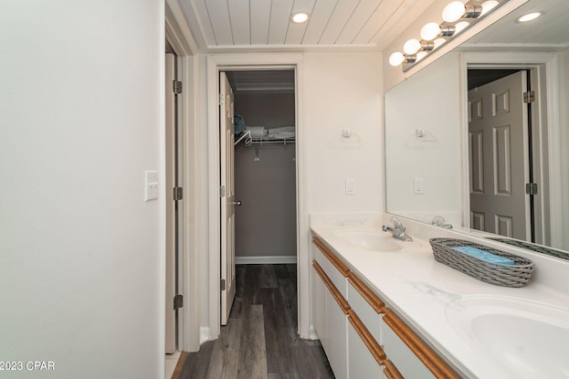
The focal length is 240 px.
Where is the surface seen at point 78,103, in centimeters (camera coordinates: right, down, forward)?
(-51, -21, 59)

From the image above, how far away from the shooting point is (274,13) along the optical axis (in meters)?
1.46

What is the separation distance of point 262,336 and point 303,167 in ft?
4.40

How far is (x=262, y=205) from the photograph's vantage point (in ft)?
11.6

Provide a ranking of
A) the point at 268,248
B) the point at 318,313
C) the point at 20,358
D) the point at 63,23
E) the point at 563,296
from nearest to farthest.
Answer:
1. the point at 20,358
2. the point at 63,23
3. the point at 563,296
4. the point at 318,313
5. the point at 268,248

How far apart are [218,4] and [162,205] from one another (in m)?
1.19

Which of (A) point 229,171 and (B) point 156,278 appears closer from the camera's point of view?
(B) point 156,278

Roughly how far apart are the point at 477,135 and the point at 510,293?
0.71 meters

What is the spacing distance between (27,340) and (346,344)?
1.14m

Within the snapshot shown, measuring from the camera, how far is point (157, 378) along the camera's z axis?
1.01 m

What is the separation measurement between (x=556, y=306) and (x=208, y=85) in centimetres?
211

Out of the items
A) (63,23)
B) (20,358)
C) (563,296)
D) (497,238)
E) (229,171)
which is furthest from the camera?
(229,171)

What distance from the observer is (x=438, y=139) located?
1.46m

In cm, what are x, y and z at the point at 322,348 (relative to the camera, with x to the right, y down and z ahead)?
(27, 114, 174)

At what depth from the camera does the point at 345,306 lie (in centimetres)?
118

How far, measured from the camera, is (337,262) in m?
1.30

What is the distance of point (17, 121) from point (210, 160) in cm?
140

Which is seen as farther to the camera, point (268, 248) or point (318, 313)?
point (268, 248)

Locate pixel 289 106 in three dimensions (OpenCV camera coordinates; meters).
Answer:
(0.06, -1.20, 3.48)

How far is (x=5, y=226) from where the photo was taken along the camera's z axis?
16.7 inches

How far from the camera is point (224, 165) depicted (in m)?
1.93

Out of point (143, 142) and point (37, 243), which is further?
point (143, 142)

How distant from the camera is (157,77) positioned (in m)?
1.02
